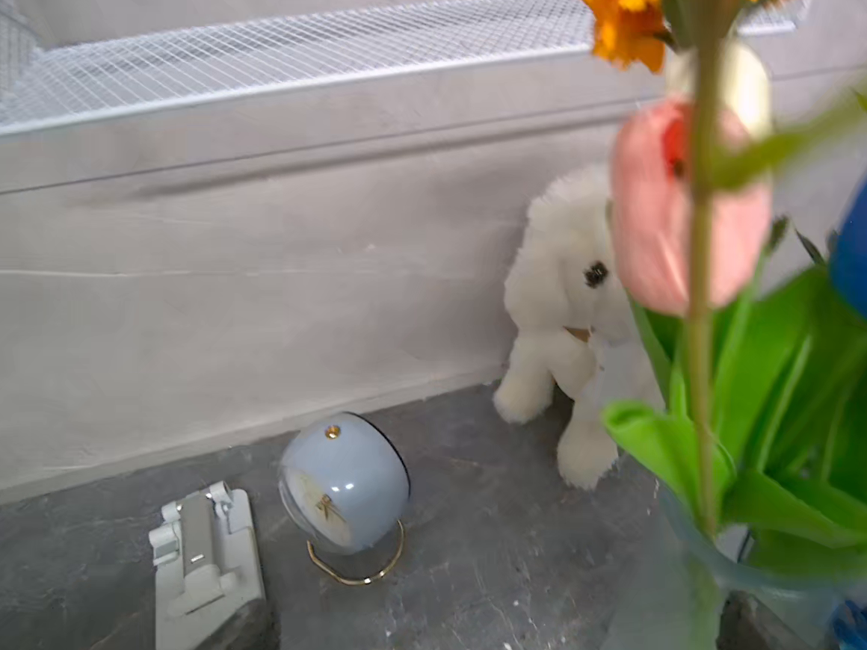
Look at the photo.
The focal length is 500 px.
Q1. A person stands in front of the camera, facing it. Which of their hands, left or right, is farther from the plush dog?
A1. right

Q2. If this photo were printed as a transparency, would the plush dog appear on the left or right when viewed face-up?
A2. right

